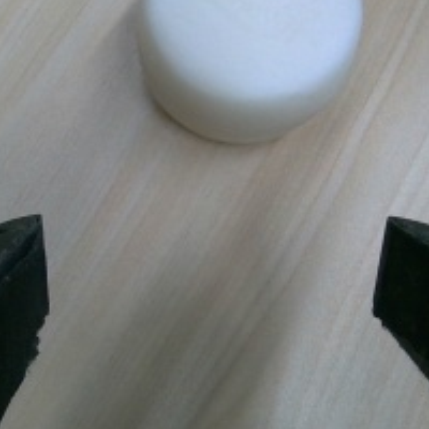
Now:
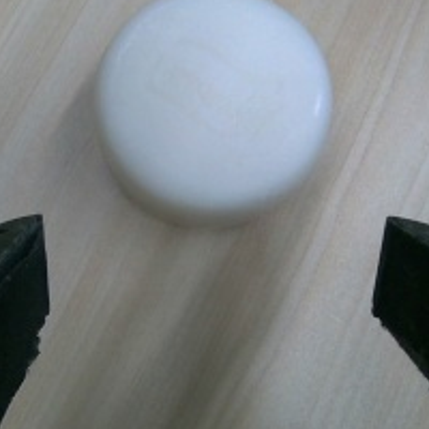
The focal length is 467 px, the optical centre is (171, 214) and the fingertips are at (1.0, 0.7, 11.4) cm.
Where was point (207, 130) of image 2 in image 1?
[245, 30]
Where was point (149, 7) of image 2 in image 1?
out of view
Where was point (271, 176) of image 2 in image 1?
[304, 76]
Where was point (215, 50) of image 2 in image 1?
out of view
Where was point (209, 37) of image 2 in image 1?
out of view
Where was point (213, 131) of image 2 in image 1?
[251, 32]
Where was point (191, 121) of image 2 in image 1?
[231, 21]
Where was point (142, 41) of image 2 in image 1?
out of view
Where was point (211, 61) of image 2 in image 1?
out of view
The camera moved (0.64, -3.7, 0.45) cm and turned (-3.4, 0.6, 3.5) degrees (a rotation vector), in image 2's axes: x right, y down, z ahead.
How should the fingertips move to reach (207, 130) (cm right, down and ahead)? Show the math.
Same point in image 1: (245, 30)
Lens distortion: small
Corrected for the turn = (245, 30) rotated by (3.4, -0.6, -3.5) degrees = (229, -7)
Disparity in y = -7 − 130 = -137 px
Pixels from centre = -7 − 214 = -221 px
Depth = (focal length × move down − pixels from centre × move ahead) ÷ disparity = (467 × (-3.7) − (-221) × 0.45) ÷ (-137) = (-1727.9 − (-99.45)) ÷ (-137) = -1628.45 ÷ (-137) = 11.9 cm
Right of the camera = (x − centre x) × depth ÷ focal length = (207 − 171) × 11.9 ÷ 467 = 0.9 cm
Down from the camera = (y − centre y) × depth ÷ focal length = (130 − 214) × 11.9 ÷ 467 = -2.1 cm
Offset = (right, down, depth) − fingertips = (0.9, -2.1, 11.9) − (1.0, 0.7, 11.4) = (-0.1, -2.8, 0.5) cm
Between the fingers? no
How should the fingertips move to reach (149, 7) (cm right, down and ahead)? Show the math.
Same point in image 1: out of view, so can't triangulate
Depth by eye ≈ 12.6 cm
Right of the camera = (x − centre x) × depth ÷ focal length = (149 − 171) × 12.6 ÷ 467 = -0.6 cm
Down from the camera = (y − centre y) × depth ÷ focal length = (7 − 214) × 12.6 ÷ 467 = -5.6 cm
Offset = (right, down, depth) − fingertips = (-0.6, -5.6, 12.6) − (1.0, 0.7, 11.4) = (-1.6, -6.3, 1.2) cm
Between the fingers? no
